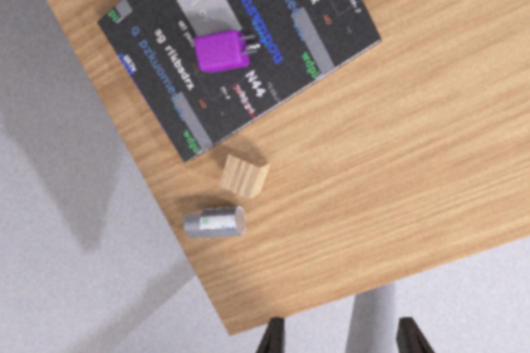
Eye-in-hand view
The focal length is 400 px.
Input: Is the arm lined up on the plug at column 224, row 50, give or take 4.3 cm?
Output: No.
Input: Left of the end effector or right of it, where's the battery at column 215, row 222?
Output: The side of the gripper that the battery at column 215, row 222 is on is the left.
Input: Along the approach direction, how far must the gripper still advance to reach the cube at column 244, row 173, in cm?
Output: The fingertips would draw even with the cube at column 244, row 173 after a forward move of 28 cm.
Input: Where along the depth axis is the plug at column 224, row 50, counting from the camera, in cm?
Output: In camera coordinates, the plug at column 224, row 50 has a depth of 37 cm.
